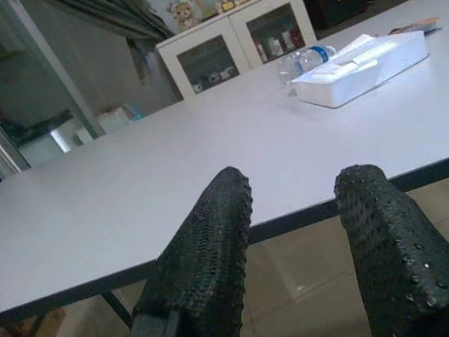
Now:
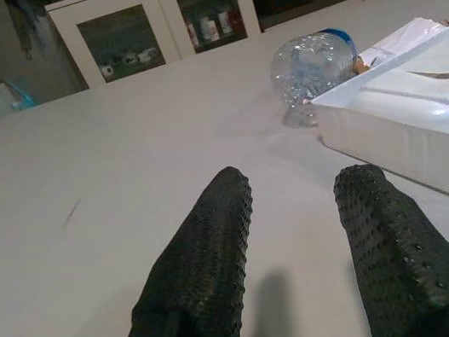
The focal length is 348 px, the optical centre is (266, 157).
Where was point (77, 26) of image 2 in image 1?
[177, 56]
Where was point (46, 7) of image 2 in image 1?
[156, 46]
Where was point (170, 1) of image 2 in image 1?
[243, 29]
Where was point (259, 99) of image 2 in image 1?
[282, 89]
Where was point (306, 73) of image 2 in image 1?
[293, 71]
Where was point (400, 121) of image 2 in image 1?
[314, 85]
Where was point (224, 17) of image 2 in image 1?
[286, 35]
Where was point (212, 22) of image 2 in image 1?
[277, 41]
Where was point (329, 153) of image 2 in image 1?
[300, 106]
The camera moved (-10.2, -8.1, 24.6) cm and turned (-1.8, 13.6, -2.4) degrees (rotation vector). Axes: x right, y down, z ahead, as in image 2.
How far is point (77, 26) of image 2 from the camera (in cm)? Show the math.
Match in image 1: (177, 56)
Lens distortion: small
Corrected for the turn = (177, 56) rotated by (1.8, -13.6, 2.4) degrees = (85, 28)
Shift in x = 85 - 77 = 8 px, too small to triangulate
Depth by eye ≈ 111.9 cm
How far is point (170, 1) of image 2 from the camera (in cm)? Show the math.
Match in image 1: (243, 29)
Lens distortion: small
Corrected for the turn = (243, 29) rotated by (1.8, -13.6, 2.4) degrees = (162, 8)
Shift in x = 162 - 170 = -8 px, too small to triangulate
Depth by eye ≈ 121.5 cm
